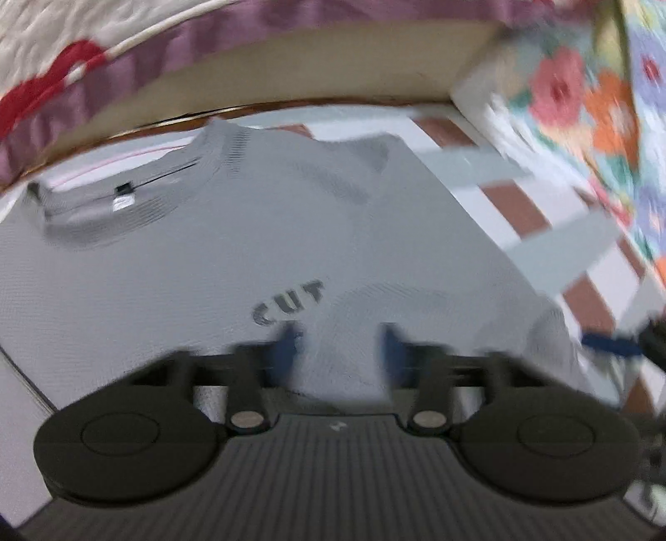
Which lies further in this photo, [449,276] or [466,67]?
[466,67]

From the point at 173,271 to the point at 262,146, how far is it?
128 millimetres

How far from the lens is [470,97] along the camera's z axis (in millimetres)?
378

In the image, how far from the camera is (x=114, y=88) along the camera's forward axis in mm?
203

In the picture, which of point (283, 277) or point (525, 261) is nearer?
point (283, 277)

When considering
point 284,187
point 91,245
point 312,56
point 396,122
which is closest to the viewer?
point 91,245

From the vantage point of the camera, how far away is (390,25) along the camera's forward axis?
0.26 meters

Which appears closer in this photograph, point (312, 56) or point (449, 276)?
point (449, 276)

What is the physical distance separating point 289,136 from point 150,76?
6.02 inches

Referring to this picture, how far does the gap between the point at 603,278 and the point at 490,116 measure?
0.908 feet

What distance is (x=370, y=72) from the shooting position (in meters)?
0.31

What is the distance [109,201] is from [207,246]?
92mm

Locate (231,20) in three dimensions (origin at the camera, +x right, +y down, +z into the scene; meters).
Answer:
(-0.091, -0.210, 0.201)

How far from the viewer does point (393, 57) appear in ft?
0.98

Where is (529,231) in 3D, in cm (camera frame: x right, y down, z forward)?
(19.5, -2.9, 27.0)

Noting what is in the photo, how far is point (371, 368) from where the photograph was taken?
0.505 feet

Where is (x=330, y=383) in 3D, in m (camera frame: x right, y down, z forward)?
(-0.003, 0.061, 0.146)

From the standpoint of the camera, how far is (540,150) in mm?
379

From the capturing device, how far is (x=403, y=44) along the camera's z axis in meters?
0.29

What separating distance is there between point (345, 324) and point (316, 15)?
26.7 cm

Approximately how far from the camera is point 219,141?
0.763 feet

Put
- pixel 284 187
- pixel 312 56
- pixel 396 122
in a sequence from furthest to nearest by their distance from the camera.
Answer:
pixel 396 122 → pixel 312 56 → pixel 284 187

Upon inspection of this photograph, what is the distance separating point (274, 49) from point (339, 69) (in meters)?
0.08
